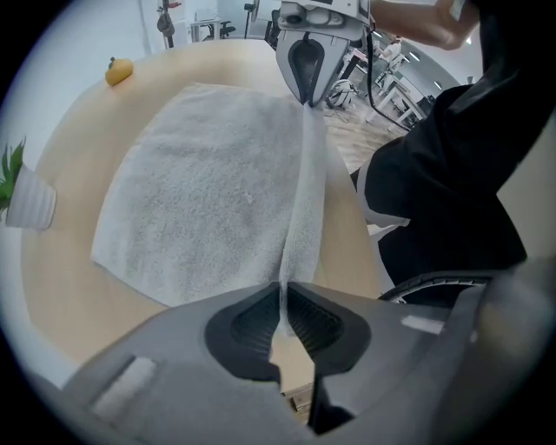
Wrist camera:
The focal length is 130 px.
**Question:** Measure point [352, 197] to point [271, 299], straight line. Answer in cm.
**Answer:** 15.0

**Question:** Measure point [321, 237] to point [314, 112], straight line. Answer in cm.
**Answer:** 18.2

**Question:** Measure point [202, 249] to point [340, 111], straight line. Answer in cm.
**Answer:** 234.0

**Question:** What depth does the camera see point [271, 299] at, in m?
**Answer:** 0.085

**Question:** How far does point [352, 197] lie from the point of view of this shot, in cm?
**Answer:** 15.7

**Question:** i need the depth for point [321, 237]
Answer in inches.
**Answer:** 5.2

